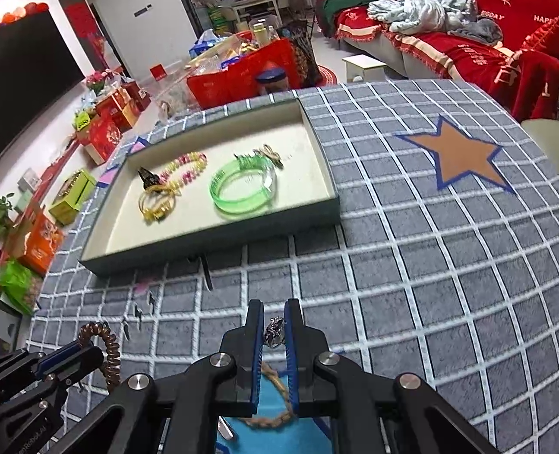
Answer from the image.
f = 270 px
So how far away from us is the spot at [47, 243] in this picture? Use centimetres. 115.6
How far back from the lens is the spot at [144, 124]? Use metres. 2.159
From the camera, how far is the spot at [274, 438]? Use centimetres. 13.7
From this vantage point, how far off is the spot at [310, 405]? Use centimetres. 6.0
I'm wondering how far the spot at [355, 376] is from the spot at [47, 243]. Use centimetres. 179.9
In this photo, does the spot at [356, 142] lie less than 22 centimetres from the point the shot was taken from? No
